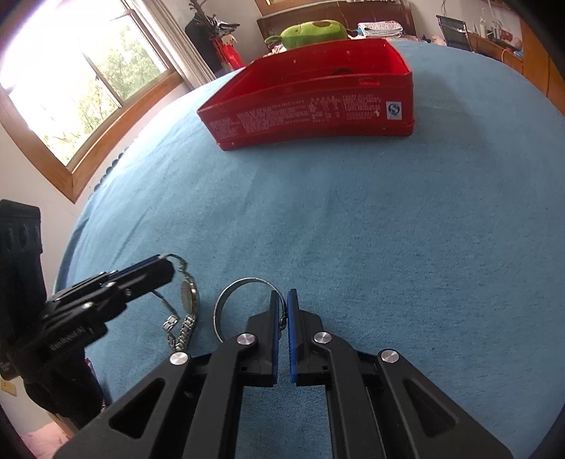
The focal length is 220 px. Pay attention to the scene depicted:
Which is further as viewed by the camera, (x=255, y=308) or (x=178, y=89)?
(x=178, y=89)

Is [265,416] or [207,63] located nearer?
[265,416]

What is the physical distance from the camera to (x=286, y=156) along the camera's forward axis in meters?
0.214

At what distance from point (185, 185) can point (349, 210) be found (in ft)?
0.692

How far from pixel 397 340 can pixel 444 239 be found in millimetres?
75

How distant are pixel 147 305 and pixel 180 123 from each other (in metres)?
0.458

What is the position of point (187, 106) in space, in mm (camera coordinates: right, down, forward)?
(-292, -414, 532)

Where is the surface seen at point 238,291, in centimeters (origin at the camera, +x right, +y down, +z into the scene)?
(-3.2, 3.8, 15.7)

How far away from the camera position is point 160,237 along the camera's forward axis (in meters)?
0.227

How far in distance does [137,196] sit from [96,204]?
0.289m

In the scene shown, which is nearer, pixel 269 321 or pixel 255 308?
pixel 269 321

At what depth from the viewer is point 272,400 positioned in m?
0.111

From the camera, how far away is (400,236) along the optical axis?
0.133 metres

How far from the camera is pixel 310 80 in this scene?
156mm

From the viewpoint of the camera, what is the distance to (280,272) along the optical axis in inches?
6.01

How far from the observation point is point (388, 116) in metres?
0.163

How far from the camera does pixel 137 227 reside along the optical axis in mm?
262
